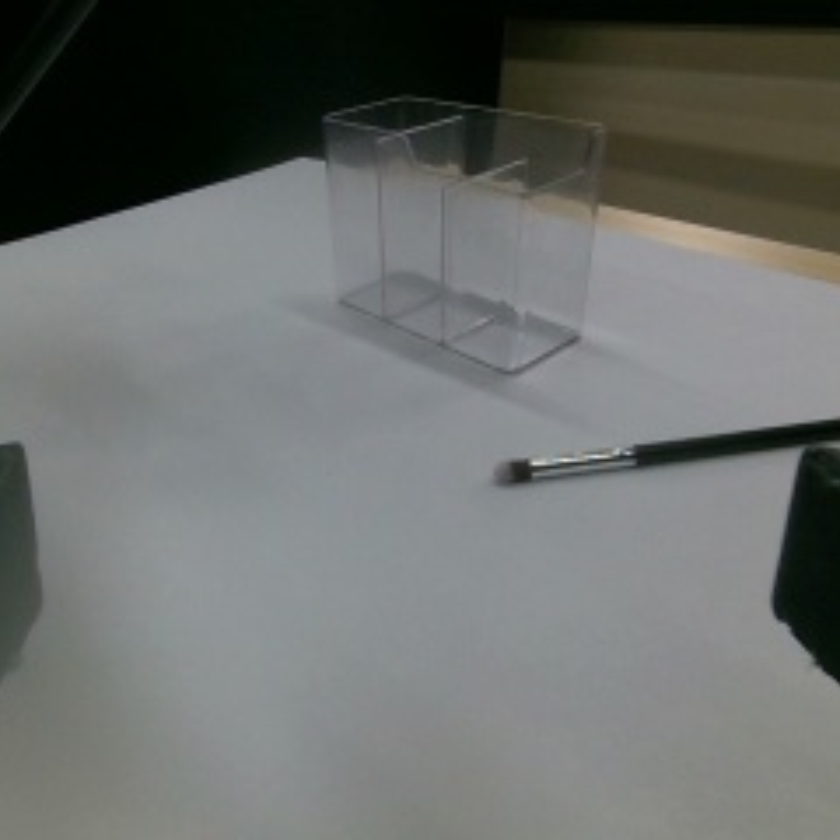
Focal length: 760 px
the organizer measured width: 13 cm
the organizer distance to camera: 32 cm
